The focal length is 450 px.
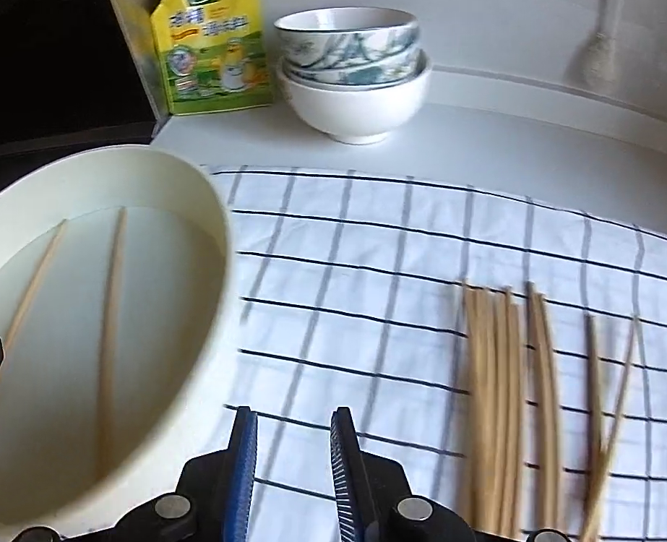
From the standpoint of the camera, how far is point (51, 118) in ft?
1.518

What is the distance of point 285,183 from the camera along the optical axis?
0.356 m

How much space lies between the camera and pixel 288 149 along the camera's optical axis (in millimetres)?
415

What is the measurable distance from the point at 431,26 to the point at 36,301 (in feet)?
1.444

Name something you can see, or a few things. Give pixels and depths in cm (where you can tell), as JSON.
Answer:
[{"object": "yellow refill pouch", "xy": [214, 38], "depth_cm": 42.6}, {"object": "cream round basin", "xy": [211, 232]}, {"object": "checked cloth", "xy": [361, 275], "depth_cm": 30.8}]

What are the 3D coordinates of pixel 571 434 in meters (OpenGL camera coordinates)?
(0.146, -0.093, -0.227)

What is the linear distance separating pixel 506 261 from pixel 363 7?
0.882ft

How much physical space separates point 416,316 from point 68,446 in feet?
0.770

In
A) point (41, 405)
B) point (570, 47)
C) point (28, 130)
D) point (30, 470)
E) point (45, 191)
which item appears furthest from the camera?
point (28, 130)

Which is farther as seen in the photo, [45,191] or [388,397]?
[45,191]

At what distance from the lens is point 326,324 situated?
0.936ft

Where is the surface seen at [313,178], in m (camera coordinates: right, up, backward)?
(-0.015, 0.074, -0.353)

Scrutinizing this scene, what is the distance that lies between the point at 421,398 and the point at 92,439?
0.197m

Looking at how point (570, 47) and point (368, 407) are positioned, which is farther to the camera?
point (570, 47)

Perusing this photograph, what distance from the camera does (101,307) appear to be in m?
0.278

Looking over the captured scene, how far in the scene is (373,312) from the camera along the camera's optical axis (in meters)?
0.289

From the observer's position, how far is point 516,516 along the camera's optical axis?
19.7 centimetres

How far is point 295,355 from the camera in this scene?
273 millimetres
